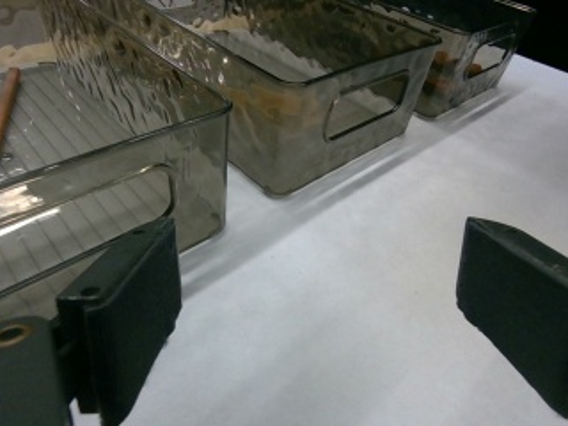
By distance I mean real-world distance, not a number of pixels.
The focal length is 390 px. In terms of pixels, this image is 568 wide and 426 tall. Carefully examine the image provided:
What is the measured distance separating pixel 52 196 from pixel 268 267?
0.107 meters

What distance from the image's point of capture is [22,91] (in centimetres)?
30.0

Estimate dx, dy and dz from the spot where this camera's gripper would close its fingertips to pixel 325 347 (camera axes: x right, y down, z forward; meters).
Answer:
(0.008, 0.053, 0.060)

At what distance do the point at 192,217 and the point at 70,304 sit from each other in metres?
0.130

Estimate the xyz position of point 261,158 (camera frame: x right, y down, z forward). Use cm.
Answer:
(-1.3, -3.3, 23.2)

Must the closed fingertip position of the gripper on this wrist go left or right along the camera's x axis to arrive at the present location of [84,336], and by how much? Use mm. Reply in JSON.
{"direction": "left", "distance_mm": 44}

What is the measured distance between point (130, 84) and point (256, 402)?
0.198 metres

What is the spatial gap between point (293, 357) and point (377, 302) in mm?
53

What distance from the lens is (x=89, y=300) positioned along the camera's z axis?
62mm

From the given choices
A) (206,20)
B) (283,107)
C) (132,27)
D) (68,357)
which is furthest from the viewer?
(206,20)

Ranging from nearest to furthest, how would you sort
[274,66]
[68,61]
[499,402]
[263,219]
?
[499,402], [263,219], [68,61], [274,66]

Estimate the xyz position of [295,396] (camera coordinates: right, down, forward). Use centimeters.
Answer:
(0.5, 7.5, 15.6)

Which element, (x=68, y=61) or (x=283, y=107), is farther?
(x=68, y=61)

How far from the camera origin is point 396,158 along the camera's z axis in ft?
0.959

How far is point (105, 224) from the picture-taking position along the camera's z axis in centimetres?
20.8

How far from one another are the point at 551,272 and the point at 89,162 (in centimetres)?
13.5

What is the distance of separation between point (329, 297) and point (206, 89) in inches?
4.58

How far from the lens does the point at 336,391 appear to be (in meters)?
0.159

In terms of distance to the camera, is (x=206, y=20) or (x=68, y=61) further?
(x=206, y=20)

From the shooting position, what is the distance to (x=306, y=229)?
22.6 centimetres

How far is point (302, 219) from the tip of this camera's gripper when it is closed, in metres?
0.119

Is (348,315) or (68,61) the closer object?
(348,315)

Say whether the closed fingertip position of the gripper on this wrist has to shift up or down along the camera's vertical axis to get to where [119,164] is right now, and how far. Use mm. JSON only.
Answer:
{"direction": "up", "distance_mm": 26}

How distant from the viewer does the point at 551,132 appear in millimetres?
355

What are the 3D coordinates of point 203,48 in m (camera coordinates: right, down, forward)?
(-0.047, -0.096, 0.225)

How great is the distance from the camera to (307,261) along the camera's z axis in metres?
0.209

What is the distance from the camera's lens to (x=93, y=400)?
0.066m
